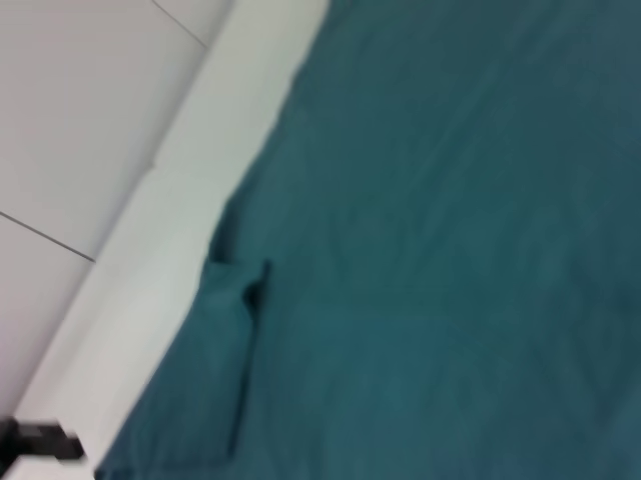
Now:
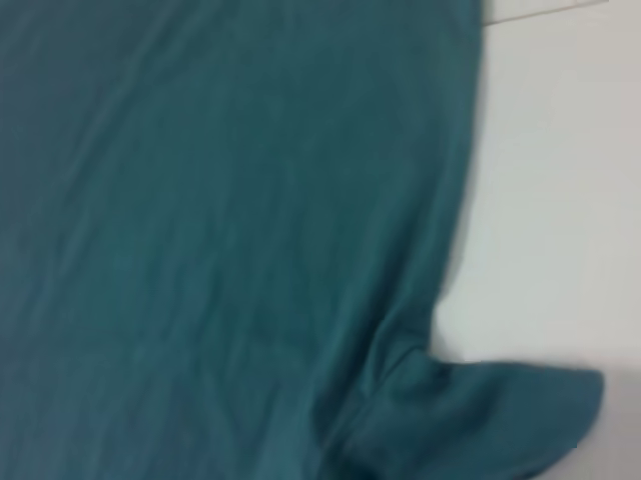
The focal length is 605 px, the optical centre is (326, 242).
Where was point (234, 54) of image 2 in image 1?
[595, 48]
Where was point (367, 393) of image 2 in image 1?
out of view
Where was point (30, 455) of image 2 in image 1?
[393, 389]
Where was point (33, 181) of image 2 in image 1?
[394, 167]
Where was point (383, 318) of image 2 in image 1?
out of view
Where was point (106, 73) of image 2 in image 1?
[461, 74]
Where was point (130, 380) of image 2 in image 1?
[484, 338]
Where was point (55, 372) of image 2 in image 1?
[414, 324]
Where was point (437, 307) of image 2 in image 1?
out of view
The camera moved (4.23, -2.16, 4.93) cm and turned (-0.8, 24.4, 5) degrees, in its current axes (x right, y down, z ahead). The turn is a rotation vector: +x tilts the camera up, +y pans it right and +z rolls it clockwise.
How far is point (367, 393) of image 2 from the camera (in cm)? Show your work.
In image 1: out of view, so can't triangulate
Depth by eye ≈ 25.6 cm
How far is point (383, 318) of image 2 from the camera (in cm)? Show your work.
In image 1: out of view, so can't triangulate
Depth by eye ≈ 26.7 cm
